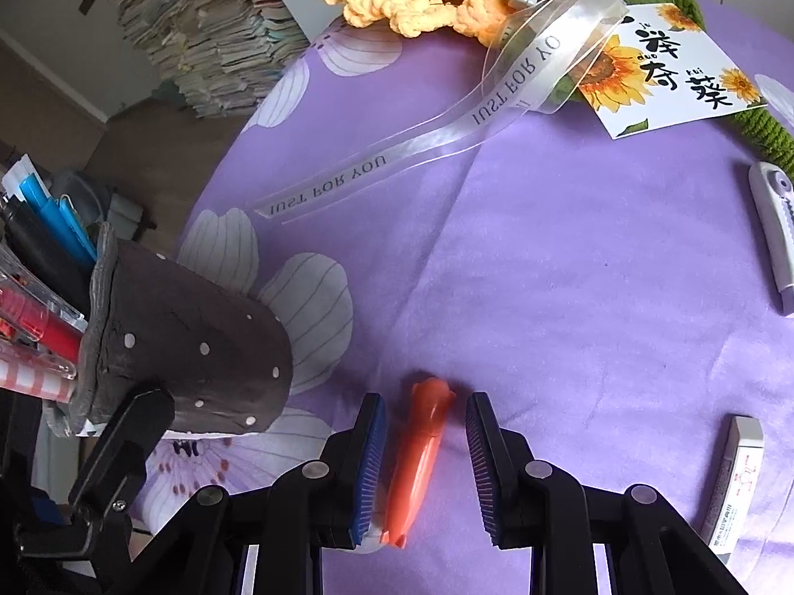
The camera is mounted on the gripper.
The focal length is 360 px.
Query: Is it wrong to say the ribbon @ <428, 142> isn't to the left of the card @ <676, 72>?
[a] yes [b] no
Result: [a]
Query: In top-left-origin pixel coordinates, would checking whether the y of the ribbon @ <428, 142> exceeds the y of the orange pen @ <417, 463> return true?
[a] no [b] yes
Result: [a]
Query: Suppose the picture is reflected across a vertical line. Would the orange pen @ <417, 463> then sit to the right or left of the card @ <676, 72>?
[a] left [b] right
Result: [b]
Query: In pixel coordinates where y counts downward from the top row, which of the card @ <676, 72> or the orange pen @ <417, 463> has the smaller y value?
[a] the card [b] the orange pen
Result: [a]
